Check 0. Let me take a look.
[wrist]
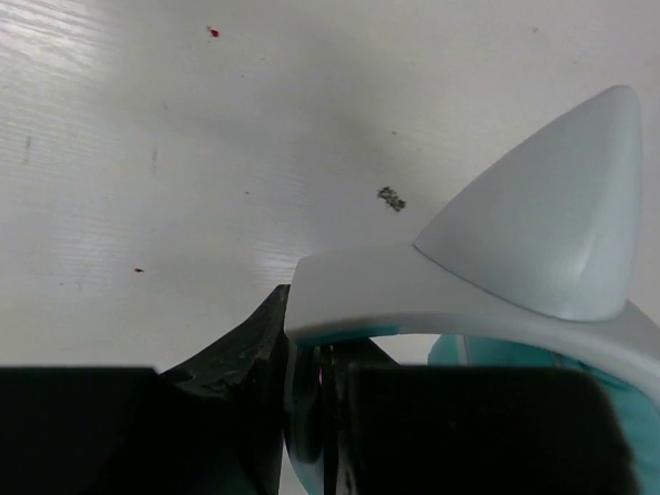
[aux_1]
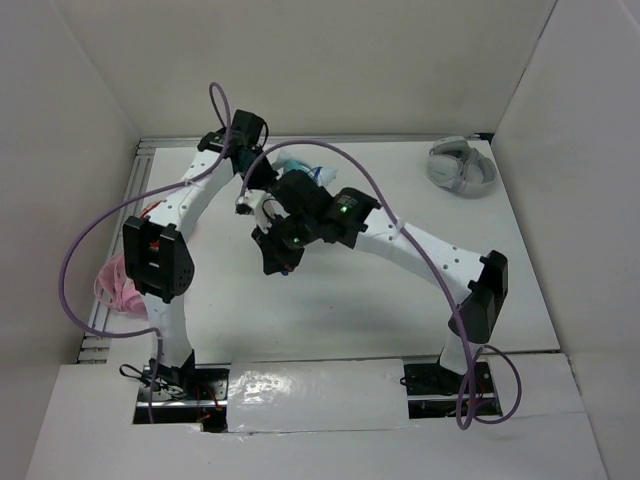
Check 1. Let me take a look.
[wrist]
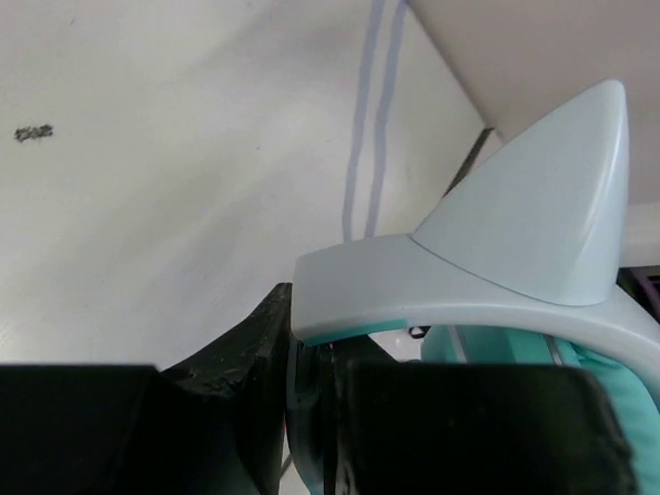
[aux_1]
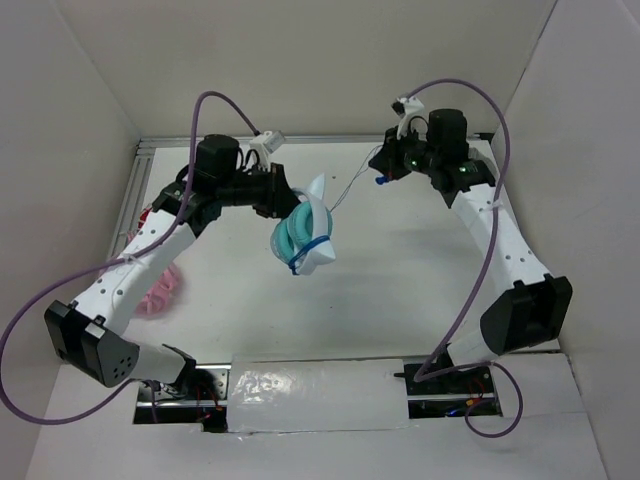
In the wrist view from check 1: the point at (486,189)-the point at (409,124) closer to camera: point at (486,189)
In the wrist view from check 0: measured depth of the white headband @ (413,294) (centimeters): 10
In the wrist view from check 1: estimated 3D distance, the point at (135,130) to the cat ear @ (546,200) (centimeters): 41
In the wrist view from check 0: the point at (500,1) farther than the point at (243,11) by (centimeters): 6
